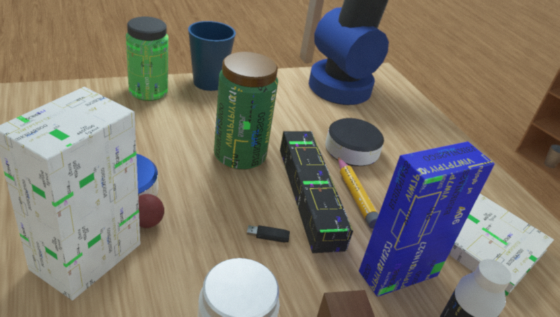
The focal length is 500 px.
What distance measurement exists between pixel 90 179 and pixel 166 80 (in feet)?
1.252

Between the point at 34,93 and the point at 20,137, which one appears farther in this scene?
the point at 34,93

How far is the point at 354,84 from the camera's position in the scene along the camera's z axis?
87.3 centimetres

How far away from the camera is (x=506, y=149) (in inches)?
93.12

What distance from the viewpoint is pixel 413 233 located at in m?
0.504

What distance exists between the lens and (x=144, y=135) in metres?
0.732

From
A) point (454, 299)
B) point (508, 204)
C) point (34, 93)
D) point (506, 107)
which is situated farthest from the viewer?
point (506, 107)

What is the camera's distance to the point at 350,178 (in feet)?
2.268

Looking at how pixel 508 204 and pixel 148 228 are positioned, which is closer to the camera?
pixel 148 228

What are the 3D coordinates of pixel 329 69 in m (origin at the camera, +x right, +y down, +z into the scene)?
(0.088, -0.156, 0.880)

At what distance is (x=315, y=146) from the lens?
70.4 centimetres

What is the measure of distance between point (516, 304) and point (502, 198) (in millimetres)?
197

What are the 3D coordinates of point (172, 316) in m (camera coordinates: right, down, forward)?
(-0.108, 0.158, 0.503)

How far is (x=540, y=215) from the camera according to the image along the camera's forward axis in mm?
712

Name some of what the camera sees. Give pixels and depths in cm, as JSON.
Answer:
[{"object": "jar", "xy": [147, 58], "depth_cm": 75.3}, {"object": "can", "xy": [354, 141], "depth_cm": 73.2}, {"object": "box", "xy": [422, 215], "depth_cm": 49.0}, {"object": "cup", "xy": [209, 51], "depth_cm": 80.2}]

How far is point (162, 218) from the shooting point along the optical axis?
1.990ft

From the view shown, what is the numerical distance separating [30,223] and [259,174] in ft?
1.026

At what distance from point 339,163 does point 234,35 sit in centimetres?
27.5
